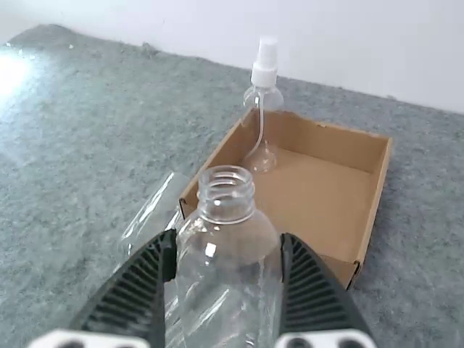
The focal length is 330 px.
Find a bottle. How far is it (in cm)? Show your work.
Pixel: (263, 97)
Endpoints: (243, 104), (282, 105)
Apparent size = sqrt((282 - 243)^2 + (105 - 104)^2) = 39 px
Physical size ≈ 3.9 cm
Depth = focal length * physical size / apparent size = 330 * 3.9 / 39 = 33.0 cm
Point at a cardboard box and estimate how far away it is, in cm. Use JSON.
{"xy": [320, 196], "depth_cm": 35.5}
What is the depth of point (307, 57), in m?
0.50
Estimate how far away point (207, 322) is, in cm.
13.3
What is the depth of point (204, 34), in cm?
54.8
